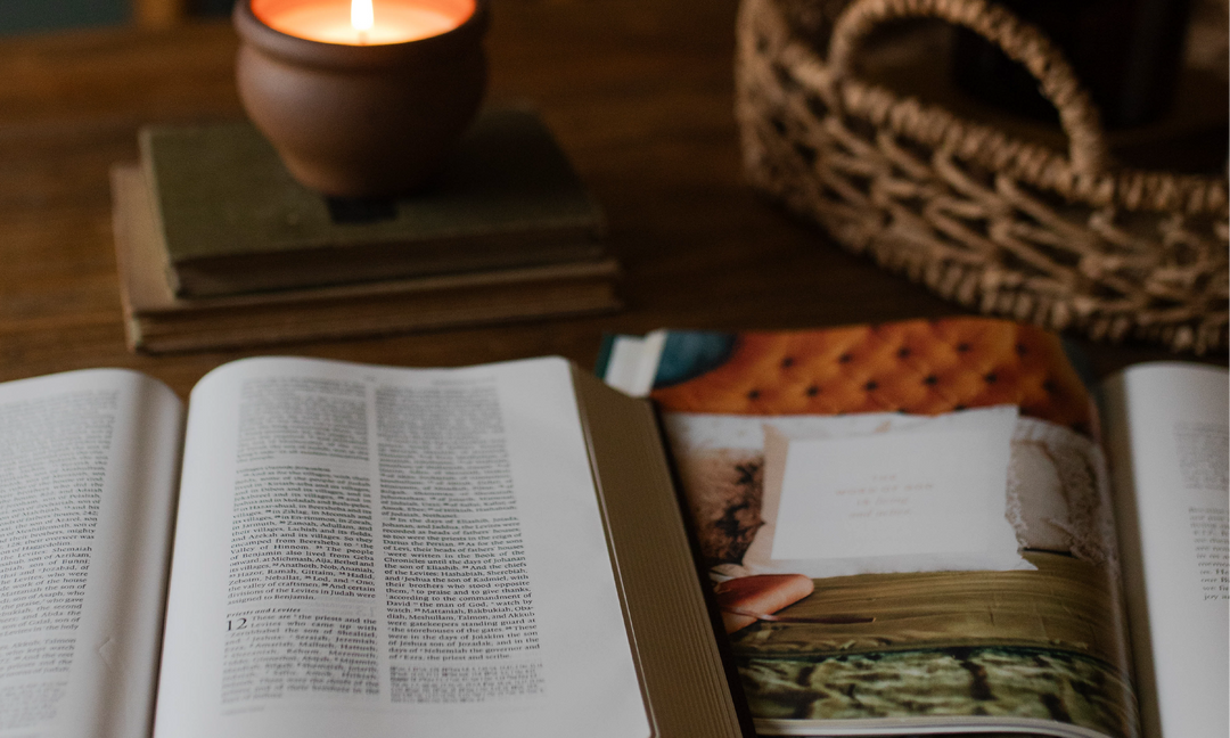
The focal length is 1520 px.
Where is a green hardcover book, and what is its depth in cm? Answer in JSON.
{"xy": [366, 237], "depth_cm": 60.6}
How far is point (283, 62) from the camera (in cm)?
58.7
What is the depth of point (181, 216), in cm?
61.0
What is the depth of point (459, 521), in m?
0.516
